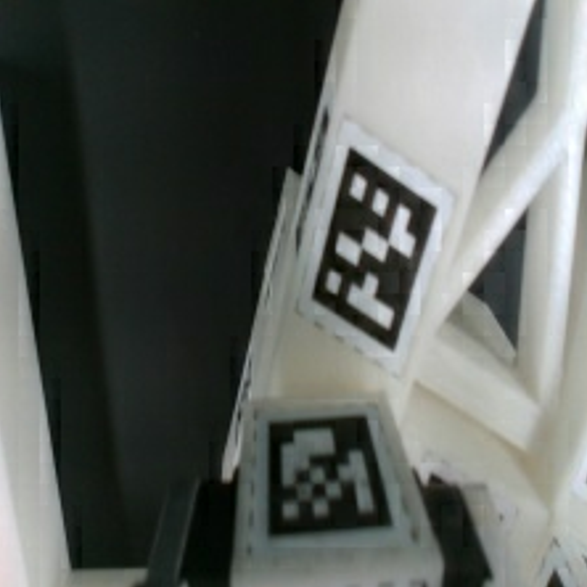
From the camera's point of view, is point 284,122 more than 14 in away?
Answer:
No.
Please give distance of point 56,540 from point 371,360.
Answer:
196 mm.
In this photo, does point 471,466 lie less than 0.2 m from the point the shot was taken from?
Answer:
Yes.
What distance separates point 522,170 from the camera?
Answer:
94 mm.
